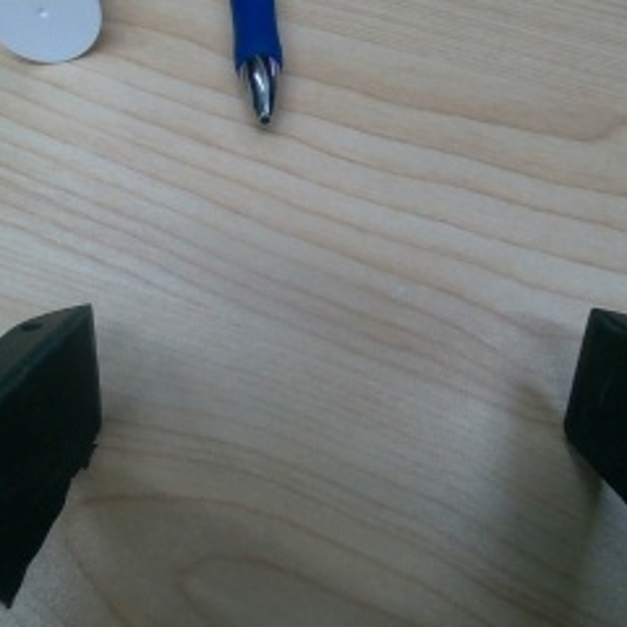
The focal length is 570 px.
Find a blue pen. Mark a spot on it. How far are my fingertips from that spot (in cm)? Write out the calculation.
Where the fingertips would meet: at (320, 356), depth ≈ 11.2 cm
Blue pen: at (259, 58), depth ≈ 13.0 cm
Forward = object depth - fingertip depth = 13.0 - 11.2 = 1.8 cm
Right of the fingertips ≈ -1.2 cm
Down from the fingertips ≈ -6.7 cm
Total distance = √(forward² + right² + down²) = √(1.8² + (-1.2)² + (-6.7)²) = 7.0 cm
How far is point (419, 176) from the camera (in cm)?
12.6
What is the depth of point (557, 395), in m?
0.104
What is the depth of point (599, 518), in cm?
9.6
